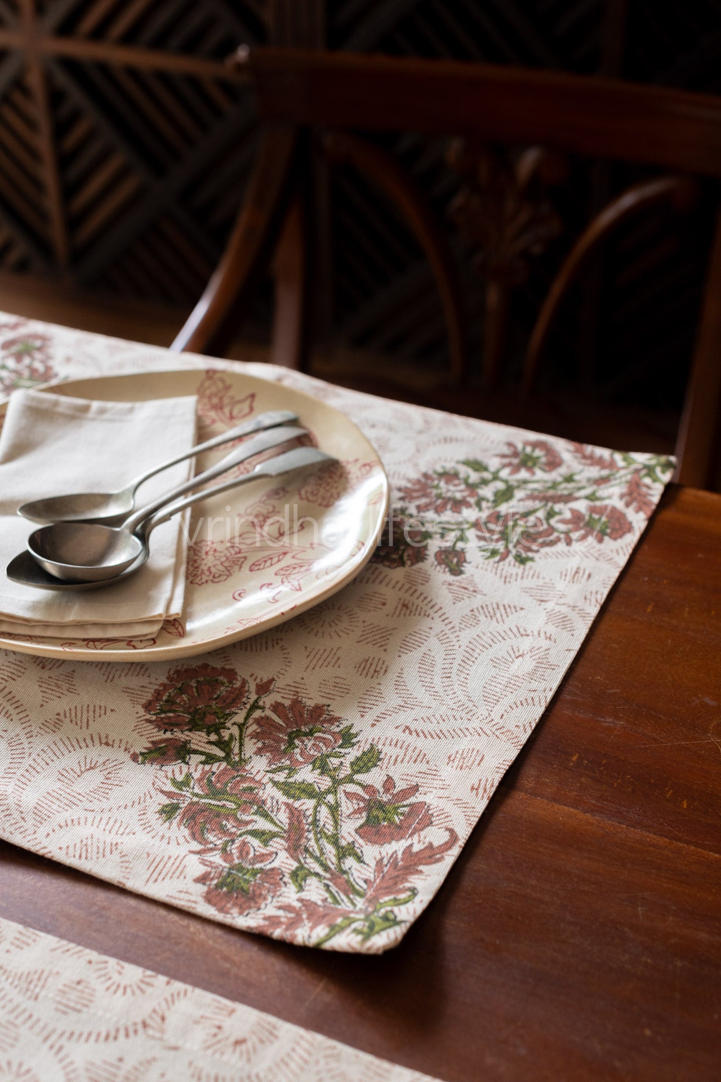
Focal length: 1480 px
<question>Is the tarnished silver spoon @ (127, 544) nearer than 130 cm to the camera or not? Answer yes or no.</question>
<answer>yes</answer>
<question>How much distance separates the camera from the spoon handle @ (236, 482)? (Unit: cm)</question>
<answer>about 79.8 cm</answer>
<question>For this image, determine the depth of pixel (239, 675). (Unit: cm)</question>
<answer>about 72.1 cm</answer>
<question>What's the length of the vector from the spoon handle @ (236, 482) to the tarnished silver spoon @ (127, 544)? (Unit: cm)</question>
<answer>about 8.0 cm</answer>
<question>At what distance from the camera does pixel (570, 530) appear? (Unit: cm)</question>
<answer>about 83.3 cm</answer>
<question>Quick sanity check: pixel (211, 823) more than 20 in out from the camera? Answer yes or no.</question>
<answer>yes</answer>
